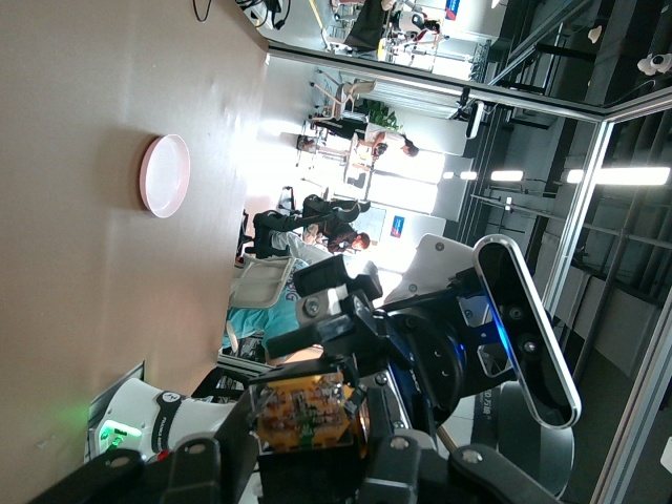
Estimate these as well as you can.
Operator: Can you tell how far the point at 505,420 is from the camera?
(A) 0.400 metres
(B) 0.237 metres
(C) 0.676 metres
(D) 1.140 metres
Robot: B
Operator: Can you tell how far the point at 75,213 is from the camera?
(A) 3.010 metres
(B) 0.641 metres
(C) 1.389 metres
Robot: B
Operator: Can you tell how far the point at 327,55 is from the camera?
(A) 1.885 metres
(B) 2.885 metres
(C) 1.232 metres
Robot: C
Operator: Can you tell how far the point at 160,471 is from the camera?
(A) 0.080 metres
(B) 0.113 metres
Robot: B
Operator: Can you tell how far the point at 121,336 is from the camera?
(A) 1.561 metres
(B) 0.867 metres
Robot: B
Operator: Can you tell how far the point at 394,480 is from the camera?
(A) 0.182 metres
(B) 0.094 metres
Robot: B
